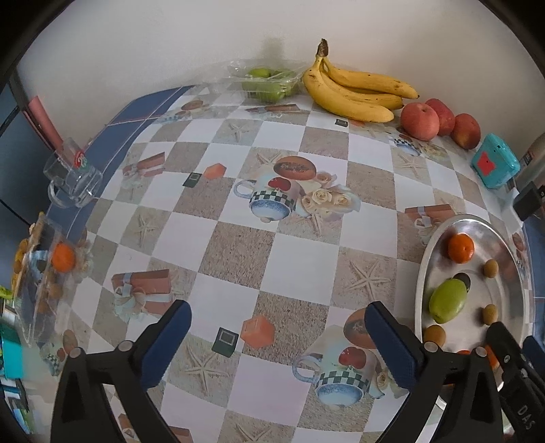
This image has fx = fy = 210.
Range to the spot at pixel [340, 318]?
Options: 123 millimeters | 86 millimeters | 251 millimeters | 176 millimeters
-> 176 millimeters
Tell me the distance between the camera and the spot at pixel [137, 245].
Options: 123 millimeters | 218 millimeters
-> 218 millimeters
Is the spot at pixel [113, 269] more in the foreground than the spot at pixel [373, 118]?
Options: No | Yes
-> Yes
What's the camera depth reading for the table near [300, 258]?
Options: 202 millimeters | 143 millimeters
-> 202 millimeters
